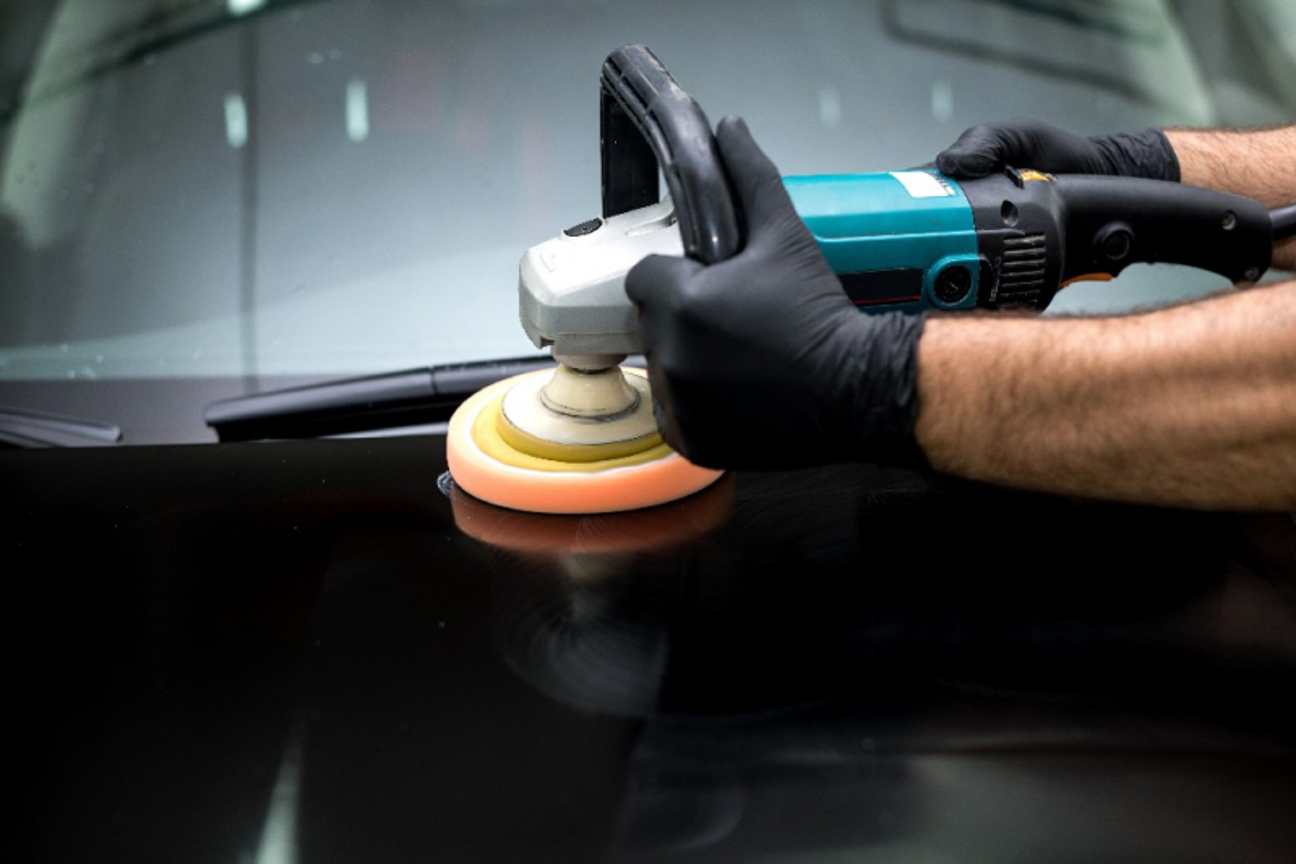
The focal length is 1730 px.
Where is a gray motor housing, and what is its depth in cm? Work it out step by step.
Position in the image: (592, 281)
Edges: (534, 342), (670, 200)
Size in pixels = √((670 - 534)² + (342 - 200)²) = 197 px
True size ≈ 11.1 cm
Distance = focal length × true size / size in pixels = 1730 × 11.1 / 197 = 97.5 cm
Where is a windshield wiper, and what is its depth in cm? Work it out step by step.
Position in the image: (360, 402)
Edges: (208, 425), (552, 363)
Size in pixels = √((552 - 208)² + (425 - 363)²) = 350 px
True size ≈ 24.6 cm
Distance = focal length × true size / size in pixels = 1730 × 24.6 / 350 = 121.6 cm
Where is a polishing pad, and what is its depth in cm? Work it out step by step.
Position in the image: (560, 462)
Edges: (446, 440), (712, 482)
Size in pixels = √((712 - 446)² + (482 - 440)²) = 269 px
True size ≈ 16.1 cm
Distance = focal length × true size / size in pixels = 1730 × 16.1 / 269 = 103.5 cm
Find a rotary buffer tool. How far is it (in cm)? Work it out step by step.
Position in the image: (857, 240)
Edges: (461, 409), (1291, 208)
Size in pixels = √((1291 - 461)² + (409 - 208)²) = 854 px
True size ≈ 50.5 cm
Distance = focal length × true size / size in pixels = 1730 × 50.5 / 854 = 102.3 cm
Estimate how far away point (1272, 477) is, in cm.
87.8
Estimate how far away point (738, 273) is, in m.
0.899
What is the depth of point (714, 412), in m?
0.906
